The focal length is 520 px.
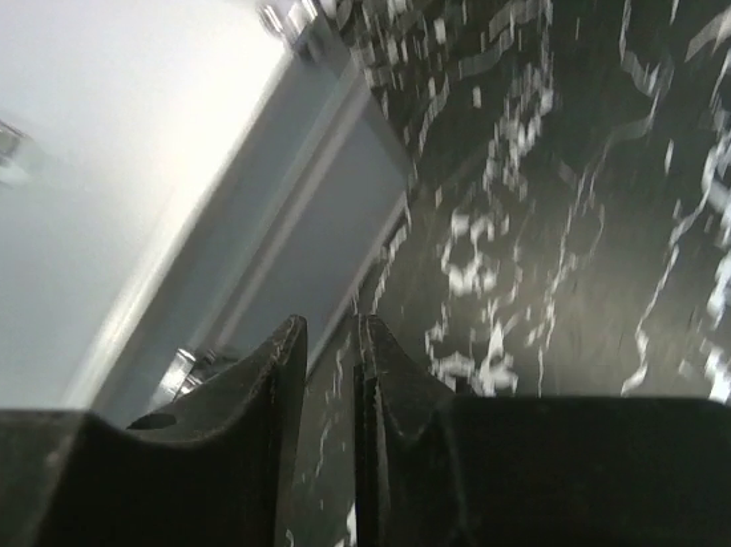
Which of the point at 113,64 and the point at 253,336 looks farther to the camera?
the point at 253,336

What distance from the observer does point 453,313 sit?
10.90 inches

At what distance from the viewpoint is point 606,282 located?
25.8 centimetres

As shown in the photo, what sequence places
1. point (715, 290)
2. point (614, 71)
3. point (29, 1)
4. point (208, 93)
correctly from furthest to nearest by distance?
point (614, 71) > point (715, 290) > point (29, 1) > point (208, 93)

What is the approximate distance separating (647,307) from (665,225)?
0.041 m

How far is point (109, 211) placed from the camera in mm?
150

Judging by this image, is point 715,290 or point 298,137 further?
point 715,290

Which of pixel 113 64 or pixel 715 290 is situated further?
pixel 715 290

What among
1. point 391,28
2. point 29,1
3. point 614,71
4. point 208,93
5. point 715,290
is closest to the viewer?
point 208,93

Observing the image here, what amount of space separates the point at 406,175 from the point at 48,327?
177 mm

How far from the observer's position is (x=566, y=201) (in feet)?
0.882

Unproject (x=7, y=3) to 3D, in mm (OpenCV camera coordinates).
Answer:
(-121, -92, 171)

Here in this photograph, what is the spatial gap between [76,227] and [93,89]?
43mm

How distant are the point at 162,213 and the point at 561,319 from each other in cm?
19.7

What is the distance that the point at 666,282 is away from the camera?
251 mm

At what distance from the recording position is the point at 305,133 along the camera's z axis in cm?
16.7

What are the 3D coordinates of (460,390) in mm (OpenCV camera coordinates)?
(49, 60, 270)

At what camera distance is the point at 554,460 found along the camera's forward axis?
0.032 metres

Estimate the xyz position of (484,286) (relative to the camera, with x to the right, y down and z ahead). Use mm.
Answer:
(62, 7, 274)

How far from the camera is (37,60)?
165 mm

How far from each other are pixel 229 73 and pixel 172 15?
0.096 feet

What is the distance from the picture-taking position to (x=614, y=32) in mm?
274

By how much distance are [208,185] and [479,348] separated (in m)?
0.175
